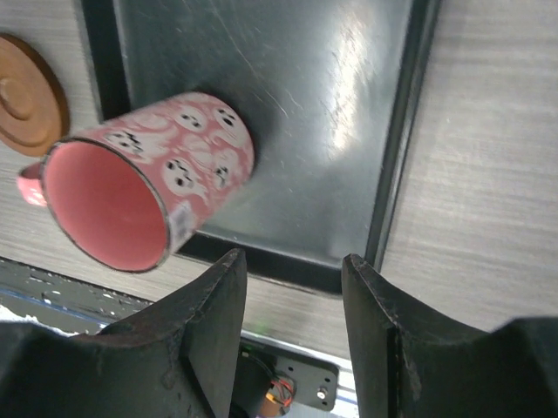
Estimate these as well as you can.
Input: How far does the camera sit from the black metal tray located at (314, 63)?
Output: 25.1 cm
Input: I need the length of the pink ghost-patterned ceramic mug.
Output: 13.2 cm
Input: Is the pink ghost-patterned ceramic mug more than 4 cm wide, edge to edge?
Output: yes
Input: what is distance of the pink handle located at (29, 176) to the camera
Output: 23.3 cm
